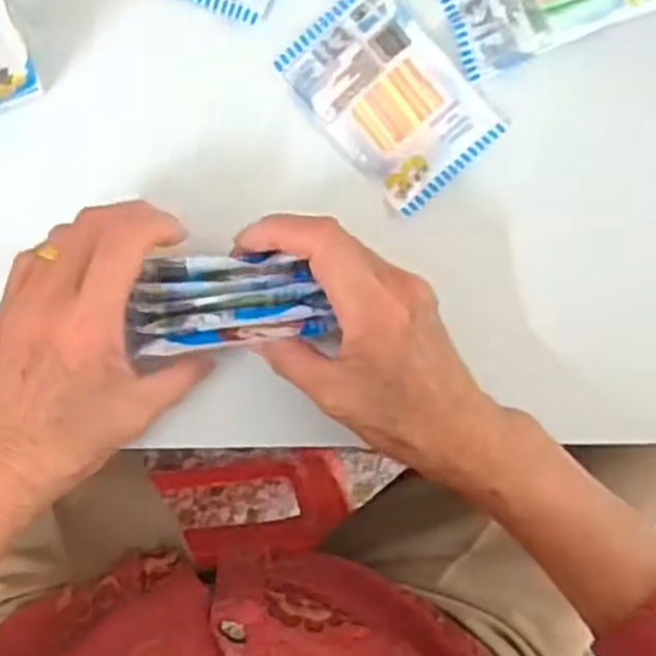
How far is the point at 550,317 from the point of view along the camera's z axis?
68.3 cm

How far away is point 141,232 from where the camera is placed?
0.34 metres

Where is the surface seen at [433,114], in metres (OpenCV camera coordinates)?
(0.048, -0.101, 0.442)

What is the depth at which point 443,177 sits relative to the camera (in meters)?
0.44

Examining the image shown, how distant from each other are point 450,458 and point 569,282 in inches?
13.91

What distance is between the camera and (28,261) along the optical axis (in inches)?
14.12

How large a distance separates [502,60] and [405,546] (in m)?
0.30

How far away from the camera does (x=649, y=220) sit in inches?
25.95

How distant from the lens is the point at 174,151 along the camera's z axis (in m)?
0.44

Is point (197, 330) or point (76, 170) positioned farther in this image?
point (76, 170)

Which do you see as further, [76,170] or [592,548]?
[76,170]

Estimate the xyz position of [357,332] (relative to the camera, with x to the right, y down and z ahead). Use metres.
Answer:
(0.011, 0.004, 0.354)

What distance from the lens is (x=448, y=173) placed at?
1.447 feet

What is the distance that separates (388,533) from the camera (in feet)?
1.86

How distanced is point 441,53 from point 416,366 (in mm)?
175

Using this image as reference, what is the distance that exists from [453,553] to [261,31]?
33.5cm

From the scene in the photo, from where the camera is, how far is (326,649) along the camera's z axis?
1.250ft

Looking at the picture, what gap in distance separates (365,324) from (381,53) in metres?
0.16

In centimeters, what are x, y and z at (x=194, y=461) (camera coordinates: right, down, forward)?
(-17.9, 18.0, 105.3)

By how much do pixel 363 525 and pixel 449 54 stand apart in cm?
30.4
